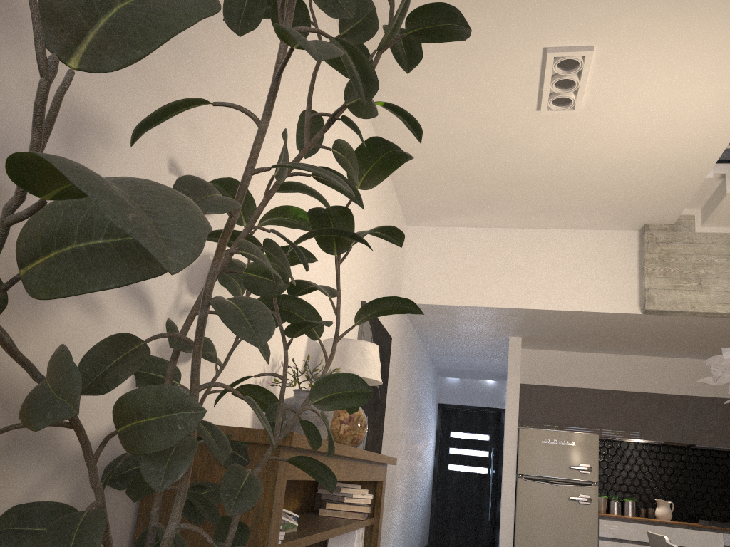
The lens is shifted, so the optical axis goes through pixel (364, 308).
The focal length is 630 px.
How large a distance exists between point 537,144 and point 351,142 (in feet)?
4.94

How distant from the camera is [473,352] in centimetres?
831

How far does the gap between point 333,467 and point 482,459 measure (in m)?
8.40

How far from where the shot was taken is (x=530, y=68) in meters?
3.85

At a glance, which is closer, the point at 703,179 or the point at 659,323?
the point at 703,179

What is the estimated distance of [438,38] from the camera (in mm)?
1489

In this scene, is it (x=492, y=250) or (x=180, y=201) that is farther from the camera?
(x=492, y=250)

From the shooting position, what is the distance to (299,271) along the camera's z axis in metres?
3.18

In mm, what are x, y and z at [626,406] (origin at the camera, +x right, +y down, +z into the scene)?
(2926, 1097, 7050)

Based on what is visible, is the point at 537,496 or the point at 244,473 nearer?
the point at 244,473

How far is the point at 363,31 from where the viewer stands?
148cm

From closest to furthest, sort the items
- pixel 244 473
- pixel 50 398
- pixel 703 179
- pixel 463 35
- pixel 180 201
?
pixel 180 201, pixel 50 398, pixel 244 473, pixel 463 35, pixel 703 179

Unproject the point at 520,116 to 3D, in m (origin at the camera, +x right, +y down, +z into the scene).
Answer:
(1.07, -1.32, 4.35)

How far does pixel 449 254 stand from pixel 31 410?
574cm

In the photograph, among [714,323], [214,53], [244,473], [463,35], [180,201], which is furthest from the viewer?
[714,323]

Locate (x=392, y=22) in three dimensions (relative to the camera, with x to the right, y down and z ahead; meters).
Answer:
(0.06, -0.66, 1.45)

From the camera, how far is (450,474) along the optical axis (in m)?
10.3

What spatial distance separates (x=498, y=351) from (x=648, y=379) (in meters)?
1.78

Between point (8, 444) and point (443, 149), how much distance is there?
410 centimetres

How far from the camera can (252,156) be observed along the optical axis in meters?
1.01

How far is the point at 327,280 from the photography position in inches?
145

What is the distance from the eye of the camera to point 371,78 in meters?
1.15

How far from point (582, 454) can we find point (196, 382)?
250 inches
